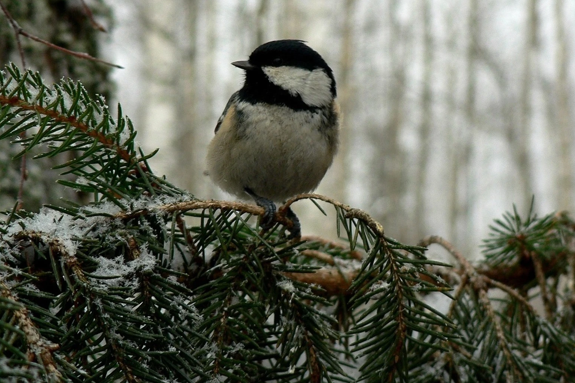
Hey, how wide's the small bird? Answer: 43 mm.
